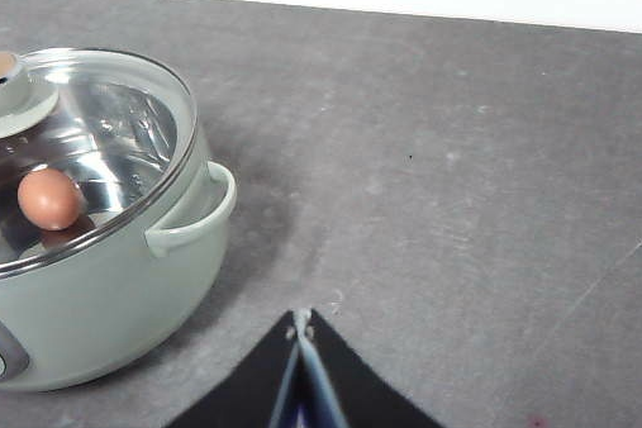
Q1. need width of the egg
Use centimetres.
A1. 4.7 centimeters

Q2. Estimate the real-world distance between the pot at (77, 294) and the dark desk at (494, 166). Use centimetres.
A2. 38.0 centimeters

